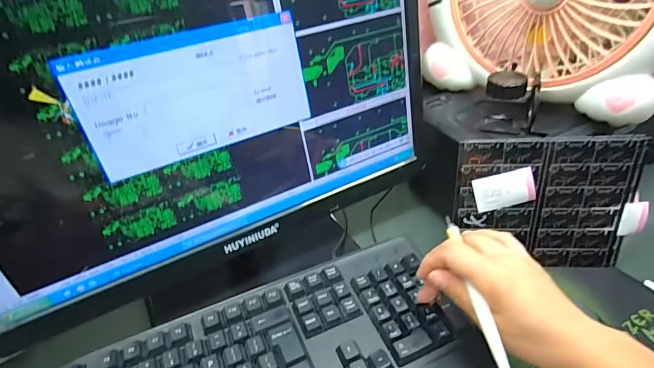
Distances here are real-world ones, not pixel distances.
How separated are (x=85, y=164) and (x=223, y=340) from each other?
17.8cm

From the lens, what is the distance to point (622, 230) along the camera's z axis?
0.402 meters

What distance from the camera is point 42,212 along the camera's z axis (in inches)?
23.28

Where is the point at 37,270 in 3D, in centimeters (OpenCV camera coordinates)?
(-39.7, 11.9, 57.8)

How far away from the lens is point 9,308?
1.073ft

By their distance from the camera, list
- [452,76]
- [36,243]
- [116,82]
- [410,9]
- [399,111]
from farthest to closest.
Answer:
[36,243] > [452,76] > [399,111] > [410,9] > [116,82]

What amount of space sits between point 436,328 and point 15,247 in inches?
21.10

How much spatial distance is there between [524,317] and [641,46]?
289 mm

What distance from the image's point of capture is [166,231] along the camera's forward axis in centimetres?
36.4

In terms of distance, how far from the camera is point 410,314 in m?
0.359

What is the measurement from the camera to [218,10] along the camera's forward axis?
32.5 centimetres

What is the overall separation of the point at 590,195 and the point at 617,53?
0.452ft

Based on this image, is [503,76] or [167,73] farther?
[503,76]

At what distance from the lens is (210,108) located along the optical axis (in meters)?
0.346

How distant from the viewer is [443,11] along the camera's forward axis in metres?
0.466

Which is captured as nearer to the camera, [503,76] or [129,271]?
[129,271]

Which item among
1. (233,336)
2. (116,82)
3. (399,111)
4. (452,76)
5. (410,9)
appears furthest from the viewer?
(452,76)

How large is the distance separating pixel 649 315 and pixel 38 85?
1.783 ft

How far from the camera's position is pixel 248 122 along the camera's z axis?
366 millimetres

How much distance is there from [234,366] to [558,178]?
347mm

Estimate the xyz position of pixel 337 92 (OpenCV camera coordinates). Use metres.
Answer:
(0.011, -0.087, 0.394)

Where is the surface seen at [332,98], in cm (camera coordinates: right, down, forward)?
(0.7, -8.1, 39.6)
